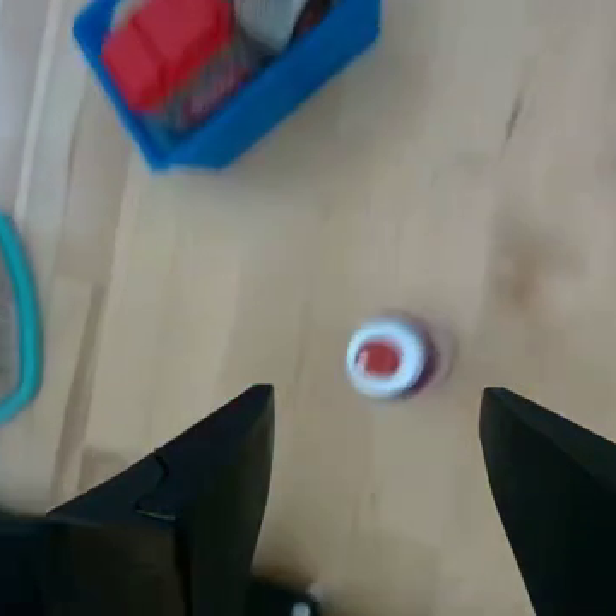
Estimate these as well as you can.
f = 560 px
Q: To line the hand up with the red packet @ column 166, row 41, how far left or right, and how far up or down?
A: 0.085 meters left / 0.087 meters up
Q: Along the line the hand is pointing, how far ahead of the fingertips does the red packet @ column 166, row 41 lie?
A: around 0.190 meters
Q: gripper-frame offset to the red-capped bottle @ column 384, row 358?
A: 0.011 meters right / 0.030 meters down / 0.090 meters forward
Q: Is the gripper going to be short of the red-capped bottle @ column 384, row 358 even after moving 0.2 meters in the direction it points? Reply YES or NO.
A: NO
